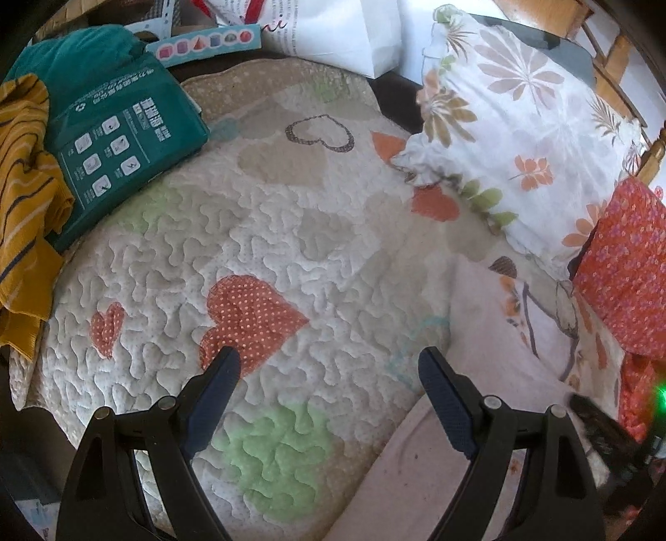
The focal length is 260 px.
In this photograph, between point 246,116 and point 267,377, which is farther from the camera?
point 246,116

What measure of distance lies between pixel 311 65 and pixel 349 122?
0.181 metres

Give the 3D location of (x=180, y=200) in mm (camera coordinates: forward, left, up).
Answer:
(228, 158, 83)

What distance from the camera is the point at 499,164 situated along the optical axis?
316mm

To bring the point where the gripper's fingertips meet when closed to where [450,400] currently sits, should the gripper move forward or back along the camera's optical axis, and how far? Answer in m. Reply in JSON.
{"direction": "back", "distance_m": 0.056}

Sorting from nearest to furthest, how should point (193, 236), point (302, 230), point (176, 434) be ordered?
point (176, 434), point (193, 236), point (302, 230)

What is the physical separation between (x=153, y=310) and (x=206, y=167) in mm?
181

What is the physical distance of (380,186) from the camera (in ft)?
1.080

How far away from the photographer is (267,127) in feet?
1.069

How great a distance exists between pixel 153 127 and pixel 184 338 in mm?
244

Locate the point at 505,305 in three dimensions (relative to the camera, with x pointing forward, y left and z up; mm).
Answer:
(290, -241, -37)

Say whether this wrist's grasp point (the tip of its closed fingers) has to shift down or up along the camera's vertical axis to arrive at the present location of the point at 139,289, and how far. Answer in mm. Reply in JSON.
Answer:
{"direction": "up", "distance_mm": 26}

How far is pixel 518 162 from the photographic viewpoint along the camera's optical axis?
0.300 m

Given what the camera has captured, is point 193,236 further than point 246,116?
No

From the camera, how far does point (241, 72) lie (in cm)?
30.6

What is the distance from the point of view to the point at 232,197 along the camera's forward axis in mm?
250

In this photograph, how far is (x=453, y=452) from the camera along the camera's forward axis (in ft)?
0.591

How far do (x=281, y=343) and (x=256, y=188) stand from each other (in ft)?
0.566

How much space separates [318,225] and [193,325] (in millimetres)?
160

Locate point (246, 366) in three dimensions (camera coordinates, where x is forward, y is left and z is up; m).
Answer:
(0.180, 0.064, -0.067)

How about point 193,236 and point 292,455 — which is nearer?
point 292,455

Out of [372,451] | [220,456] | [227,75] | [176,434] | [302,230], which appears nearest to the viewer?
[176,434]

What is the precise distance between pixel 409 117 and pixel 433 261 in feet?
1.162

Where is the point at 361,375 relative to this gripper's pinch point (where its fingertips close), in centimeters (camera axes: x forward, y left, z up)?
(7.6, -2.8, -4.8)

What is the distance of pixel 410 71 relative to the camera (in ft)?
1.478

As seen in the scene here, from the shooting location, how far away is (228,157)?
0.276m

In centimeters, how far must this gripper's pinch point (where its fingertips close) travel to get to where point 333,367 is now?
8.2
